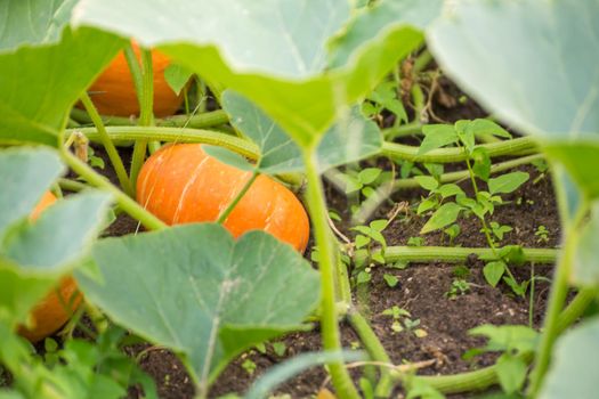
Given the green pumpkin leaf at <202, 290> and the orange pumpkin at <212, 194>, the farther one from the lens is the orange pumpkin.
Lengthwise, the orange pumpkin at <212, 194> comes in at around 0.23 m.
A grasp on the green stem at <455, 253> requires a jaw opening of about 0.02 m.
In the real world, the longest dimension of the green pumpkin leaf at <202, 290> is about 0.26 m.
